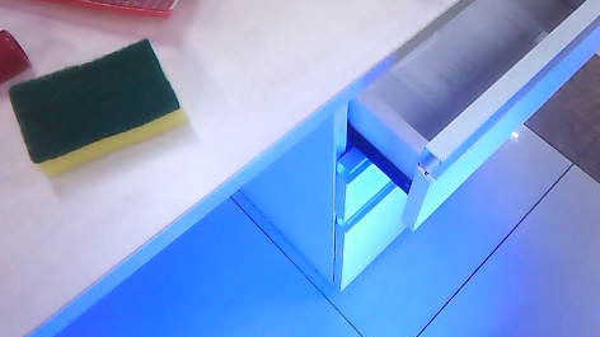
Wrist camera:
After a vertical flip (top swapped with bottom), which half of the image would the cleaning sponge be in, right or left?
A) left B) right
Answer:
A)
Would panning the wrist camera slightly right bring the cleaning sponge nearer the image centre?
A) yes B) no
Answer:
B)
